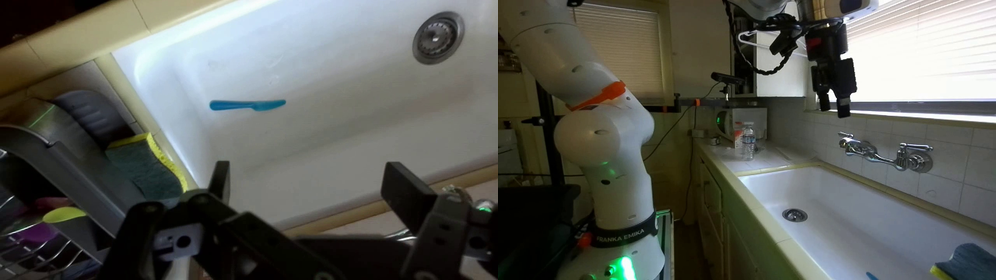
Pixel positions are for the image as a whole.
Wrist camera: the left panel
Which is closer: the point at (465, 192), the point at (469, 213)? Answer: The point at (469, 213).
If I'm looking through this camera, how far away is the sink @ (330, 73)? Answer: 64.0 cm.
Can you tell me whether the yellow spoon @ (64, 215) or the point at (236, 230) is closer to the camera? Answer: The point at (236, 230).
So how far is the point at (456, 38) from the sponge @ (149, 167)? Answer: 70.4 cm.
